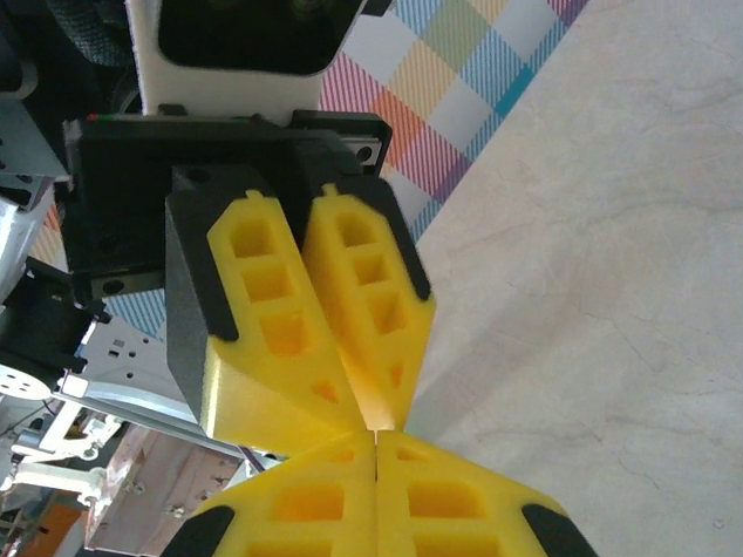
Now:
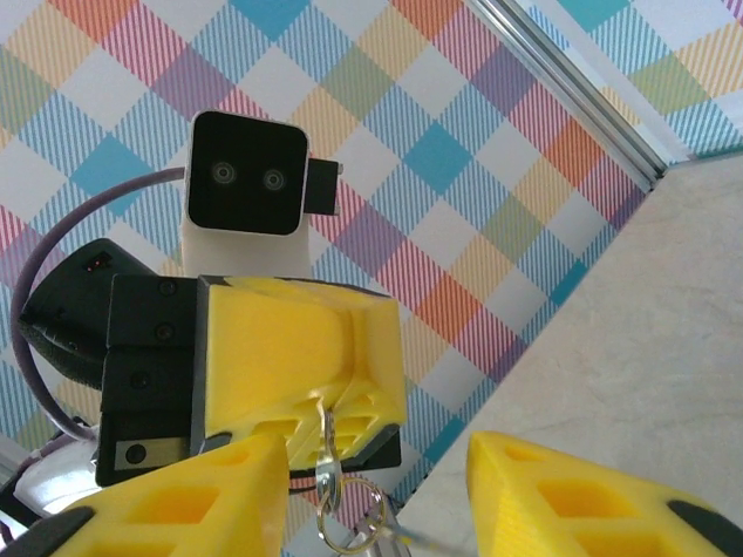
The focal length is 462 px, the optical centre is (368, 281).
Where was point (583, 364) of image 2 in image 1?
[524, 172]
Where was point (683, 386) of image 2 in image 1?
[618, 181]
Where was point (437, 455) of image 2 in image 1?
hidden
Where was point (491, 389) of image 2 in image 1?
[436, 208]
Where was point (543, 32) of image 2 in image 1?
out of view
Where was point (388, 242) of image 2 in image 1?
hidden
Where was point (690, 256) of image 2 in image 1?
[640, 45]
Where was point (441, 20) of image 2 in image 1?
out of view
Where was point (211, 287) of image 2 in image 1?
moved
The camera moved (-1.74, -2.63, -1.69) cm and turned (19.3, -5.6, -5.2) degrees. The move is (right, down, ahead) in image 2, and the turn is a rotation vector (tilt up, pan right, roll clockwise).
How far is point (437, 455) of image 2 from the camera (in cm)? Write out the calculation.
Same point in image 1: hidden, so can't triangulate
Depth by eye ~ 78.6 cm
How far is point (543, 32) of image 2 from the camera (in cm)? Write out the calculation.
Same point in image 1: out of view, so can't triangulate
Depth by eye ~ 73.9 cm
